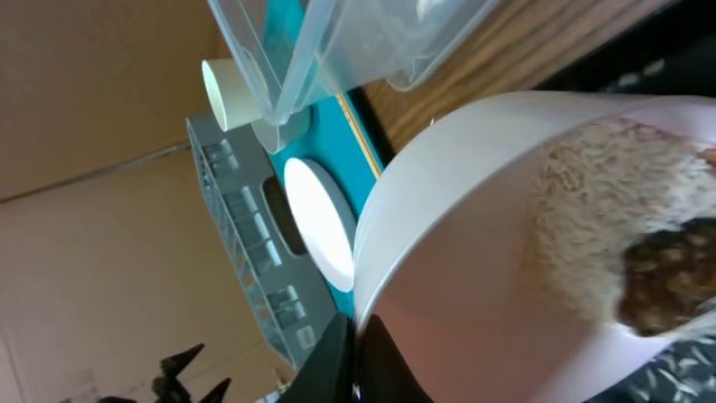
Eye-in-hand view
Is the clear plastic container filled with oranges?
No, there are no oranges in the clear plastic container.
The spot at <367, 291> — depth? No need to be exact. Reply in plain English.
About 8 cm from the camera.
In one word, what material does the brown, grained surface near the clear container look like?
Wood
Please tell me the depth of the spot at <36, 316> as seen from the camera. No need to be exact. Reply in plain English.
The camera is 87 cm from the spot at <36, 316>.
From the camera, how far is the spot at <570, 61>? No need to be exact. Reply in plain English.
15 cm or so.
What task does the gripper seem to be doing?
It seems to be gripping or handling a white bowl of food by its rim.
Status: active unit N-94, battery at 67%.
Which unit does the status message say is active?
The active unit is N-94.
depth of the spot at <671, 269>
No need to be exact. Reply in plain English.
Roughly 13 cm.
